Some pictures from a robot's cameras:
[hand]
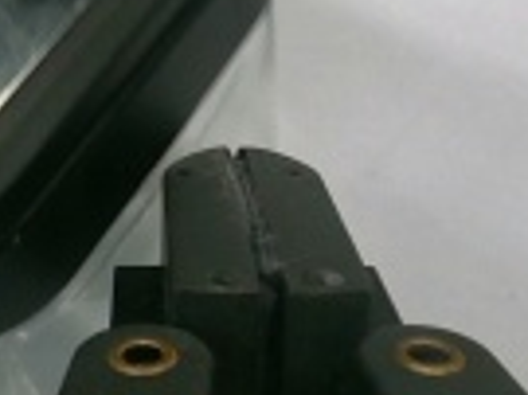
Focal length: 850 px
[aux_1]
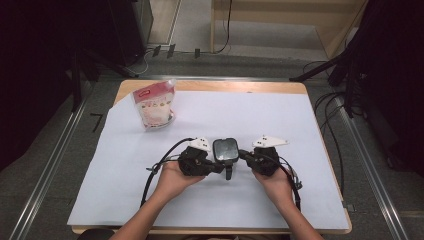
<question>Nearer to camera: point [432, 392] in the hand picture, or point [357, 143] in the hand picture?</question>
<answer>point [432, 392] in the hand picture</answer>
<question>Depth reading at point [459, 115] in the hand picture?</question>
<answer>173 mm</answer>
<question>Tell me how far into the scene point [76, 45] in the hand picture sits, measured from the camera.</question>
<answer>87 mm</answer>
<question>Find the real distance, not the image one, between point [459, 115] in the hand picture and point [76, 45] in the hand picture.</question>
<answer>104 mm</answer>
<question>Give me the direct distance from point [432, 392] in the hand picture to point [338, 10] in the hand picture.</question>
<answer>134 mm</answer>
